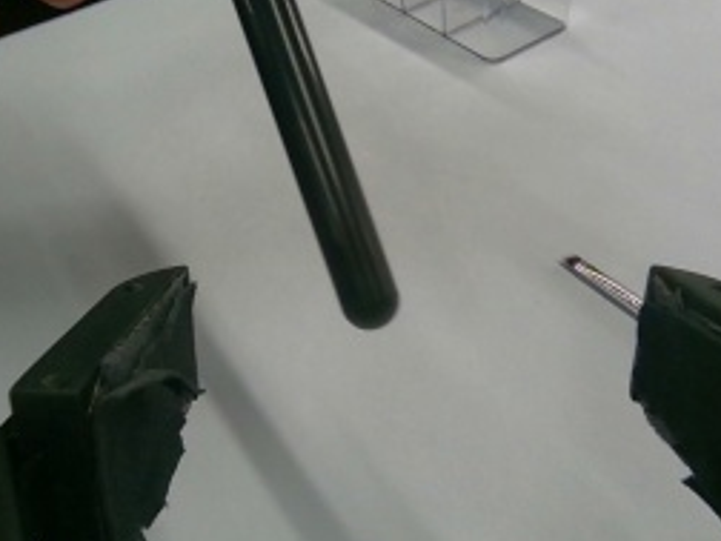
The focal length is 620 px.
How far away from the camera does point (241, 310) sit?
254 mm

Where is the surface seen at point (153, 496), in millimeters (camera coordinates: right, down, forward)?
(-27, 29, 79)

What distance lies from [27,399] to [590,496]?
6.65 inches

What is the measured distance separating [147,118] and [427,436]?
25.1 cm

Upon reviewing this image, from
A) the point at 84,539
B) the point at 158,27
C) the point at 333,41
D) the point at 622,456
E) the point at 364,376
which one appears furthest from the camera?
the point at 158,27

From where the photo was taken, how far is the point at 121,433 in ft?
0.232

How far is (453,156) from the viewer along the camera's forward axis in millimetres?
299

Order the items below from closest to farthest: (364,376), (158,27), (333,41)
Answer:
1. (364,376)
2. (333,41)
3. (158,27)

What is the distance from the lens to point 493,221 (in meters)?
0.267

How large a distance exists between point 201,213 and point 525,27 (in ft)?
0.694

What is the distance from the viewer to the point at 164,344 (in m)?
0.084

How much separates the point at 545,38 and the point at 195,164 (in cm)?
20.6

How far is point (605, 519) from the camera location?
181 millimetres

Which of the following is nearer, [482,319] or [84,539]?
[84,539]

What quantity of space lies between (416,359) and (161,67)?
0.886 feet

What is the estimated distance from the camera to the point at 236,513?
0.649 ft

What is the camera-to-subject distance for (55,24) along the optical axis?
445 mm

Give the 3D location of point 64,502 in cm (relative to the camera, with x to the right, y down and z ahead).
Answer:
(-3.2, 2.5, 6.7)

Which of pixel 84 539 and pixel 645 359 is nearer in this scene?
pixel 84 539

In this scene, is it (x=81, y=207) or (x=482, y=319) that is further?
(x=81, y=207)

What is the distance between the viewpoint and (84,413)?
0.213 ft

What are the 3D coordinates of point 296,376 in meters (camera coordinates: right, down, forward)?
(-0.024, 0.039, 0.230)

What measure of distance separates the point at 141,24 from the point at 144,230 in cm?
20.8
